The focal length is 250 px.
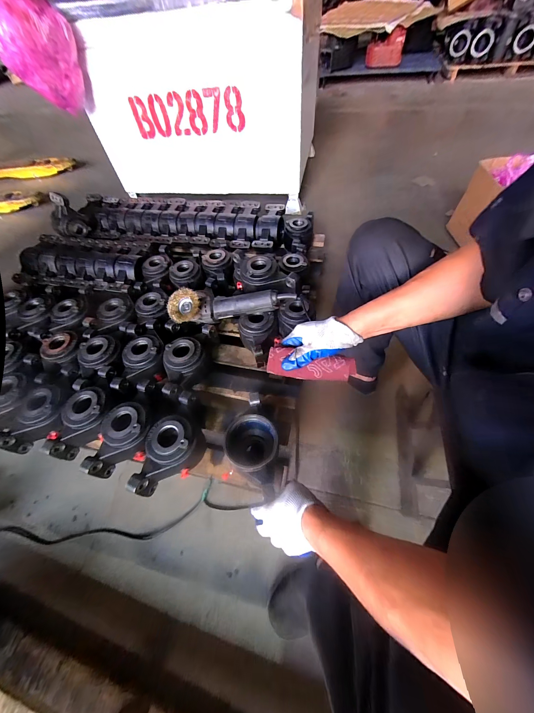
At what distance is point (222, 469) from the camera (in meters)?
0.60

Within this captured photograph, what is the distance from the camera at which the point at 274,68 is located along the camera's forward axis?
1.00 meters

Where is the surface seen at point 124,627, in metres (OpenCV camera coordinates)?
(-0.307, 0.588, 0.566)

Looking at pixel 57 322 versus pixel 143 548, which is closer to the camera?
pixel 143 548

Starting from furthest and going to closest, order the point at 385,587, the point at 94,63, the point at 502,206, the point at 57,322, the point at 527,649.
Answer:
the point at 94,63, the point at 57,322, the point at 502,206, the point at 385,587, the point at 527,649

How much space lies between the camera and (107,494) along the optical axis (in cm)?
69.6

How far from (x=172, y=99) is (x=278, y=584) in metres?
1.71

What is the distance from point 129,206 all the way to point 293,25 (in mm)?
910

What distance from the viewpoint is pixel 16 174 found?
1822 millimetres

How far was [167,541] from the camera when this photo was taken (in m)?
0.62

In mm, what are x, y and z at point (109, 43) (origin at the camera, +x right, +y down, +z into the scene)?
(-599, -1199, 962)

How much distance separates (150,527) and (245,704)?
0.37m

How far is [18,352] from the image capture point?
0.75m

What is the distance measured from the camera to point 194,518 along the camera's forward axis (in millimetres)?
637

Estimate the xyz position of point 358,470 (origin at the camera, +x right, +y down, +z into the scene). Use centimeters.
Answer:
(24.5, 30.1, 67.5)

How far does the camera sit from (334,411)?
76.0cm

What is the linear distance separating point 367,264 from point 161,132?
51.84 inches

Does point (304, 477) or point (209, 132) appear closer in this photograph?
point (304, 477)

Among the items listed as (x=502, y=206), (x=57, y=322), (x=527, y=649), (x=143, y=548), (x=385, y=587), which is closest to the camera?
(x=527, y=649)

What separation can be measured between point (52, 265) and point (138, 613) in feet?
3.65

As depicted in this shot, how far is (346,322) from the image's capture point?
424 millimetres

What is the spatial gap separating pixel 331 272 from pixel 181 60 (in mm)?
998

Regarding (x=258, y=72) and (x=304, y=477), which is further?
(x=258, y=72)
